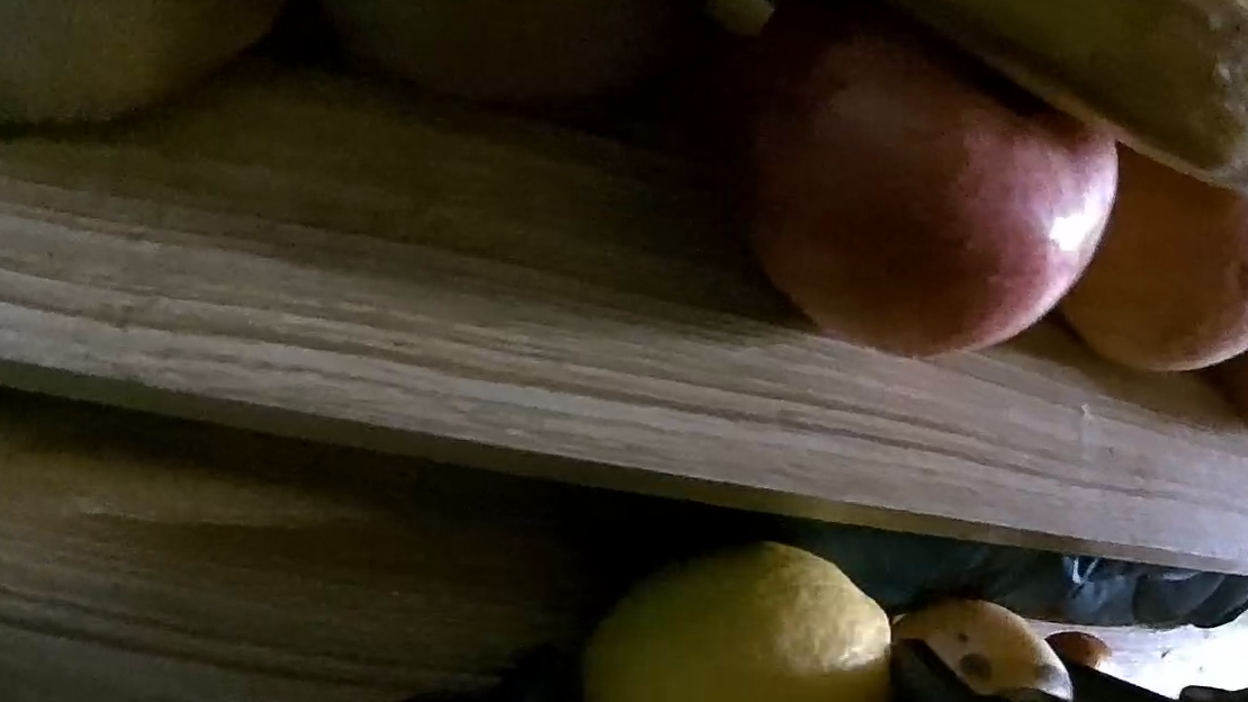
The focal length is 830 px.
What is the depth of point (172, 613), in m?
0.133
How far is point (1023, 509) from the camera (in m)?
0.152
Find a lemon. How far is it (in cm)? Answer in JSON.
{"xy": [737, 673], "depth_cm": 13.1}
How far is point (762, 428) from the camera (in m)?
0.130
